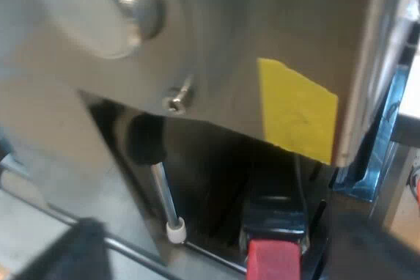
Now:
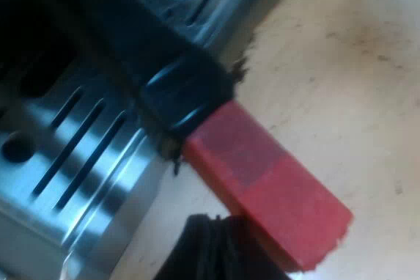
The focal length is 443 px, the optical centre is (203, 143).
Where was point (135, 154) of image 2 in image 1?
hidden
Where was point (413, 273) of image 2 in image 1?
out of view
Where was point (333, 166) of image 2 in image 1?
out of view
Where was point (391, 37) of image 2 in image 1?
out of view
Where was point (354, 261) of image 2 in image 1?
out of view
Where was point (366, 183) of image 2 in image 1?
out of view
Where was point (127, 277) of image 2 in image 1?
out of view
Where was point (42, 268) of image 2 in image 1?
out of view
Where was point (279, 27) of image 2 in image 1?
out of view
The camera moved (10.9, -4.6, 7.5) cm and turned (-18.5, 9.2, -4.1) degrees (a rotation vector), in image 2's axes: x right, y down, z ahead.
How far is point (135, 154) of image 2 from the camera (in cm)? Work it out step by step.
Match in image 1: hidden, so can't triangulate
Depth by eye ≈ 26.6 cm
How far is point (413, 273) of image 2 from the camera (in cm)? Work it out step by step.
Match in image 1: out of view, so can't triangulate
Depth by eye ≈ 30.6 cm
